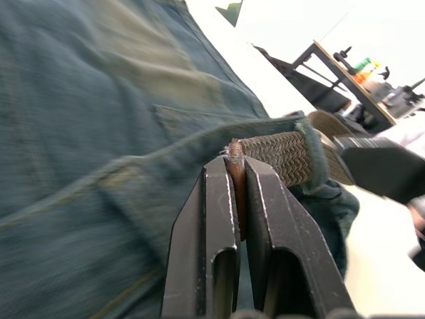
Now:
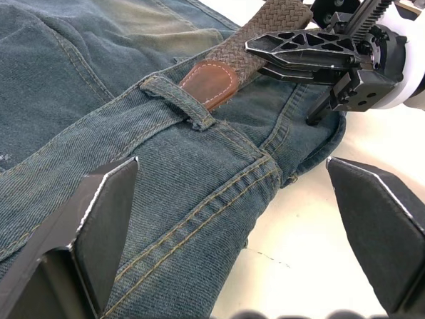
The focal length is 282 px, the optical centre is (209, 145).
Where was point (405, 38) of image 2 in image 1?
out of view
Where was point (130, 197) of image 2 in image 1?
on the gripper
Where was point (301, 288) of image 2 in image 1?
out of view
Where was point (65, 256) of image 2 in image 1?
on the gripper
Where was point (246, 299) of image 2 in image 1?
out of view
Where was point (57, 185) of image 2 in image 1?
out of view
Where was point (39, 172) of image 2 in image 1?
out of view
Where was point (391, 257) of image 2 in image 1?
on the gripper
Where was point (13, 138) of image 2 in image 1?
out of view
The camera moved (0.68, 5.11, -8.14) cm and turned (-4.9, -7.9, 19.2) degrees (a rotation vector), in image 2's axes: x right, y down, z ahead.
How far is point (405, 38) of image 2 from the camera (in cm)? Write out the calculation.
Match in image 1: out of view, so can't triangulate
Depth ≈ 18.5 cm
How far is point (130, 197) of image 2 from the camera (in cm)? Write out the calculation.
Match in image 1: it moves with the camera, so can't triangulate
Depth ≈ 9.4 cm
